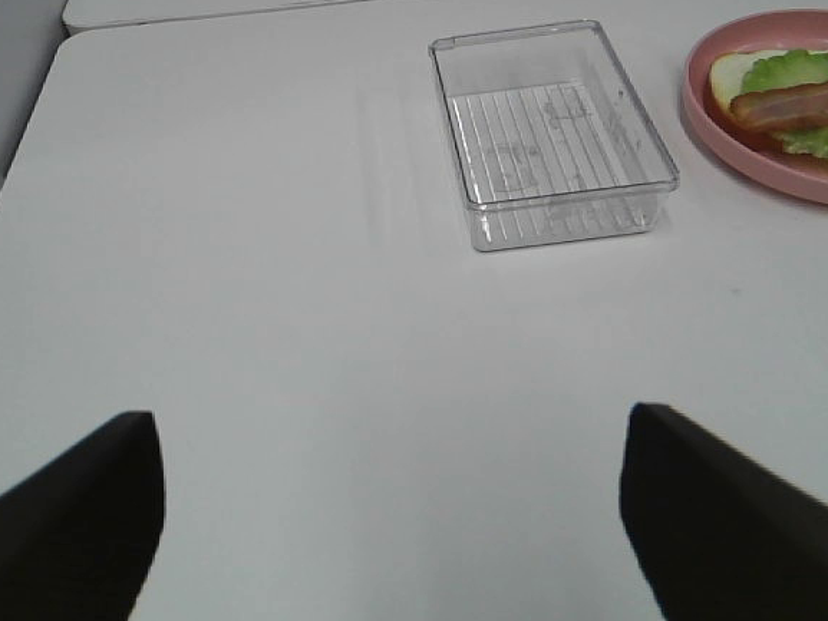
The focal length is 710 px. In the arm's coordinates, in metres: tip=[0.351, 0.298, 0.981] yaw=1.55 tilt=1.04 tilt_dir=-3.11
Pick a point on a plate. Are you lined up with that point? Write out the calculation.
Plate: at (802, 177)
Where the gripper would land if lowered vertically: below the image
Error right in the image ≈ 0.257 m
Error up in the image ≈ 0.288 m
Image right, in the arm's axes = (cos(yaw), sin(yaw)) = (cos(1.55), sin(1.55)) = (0.021, 1.000)
Image up, in the arm's axes = (-sin(yaw), cos(yaw)) = (-1.000, 0.021)
Move = error right · image right + error up · image up = 0.257 · (0.021, 1.000) + 0.288 · (-1.000, 0.021) = (-0.283, 0.263) m
Target = tip + move = (0.351, 0.298) + (-0.283, 0.263) = (0.068, 0.561) m
Length of the move = √((-0.283)² + 0.263²) = 0.386 m
Lined up (within 0.02 m)? 0.386 ≥ 0.02, so no
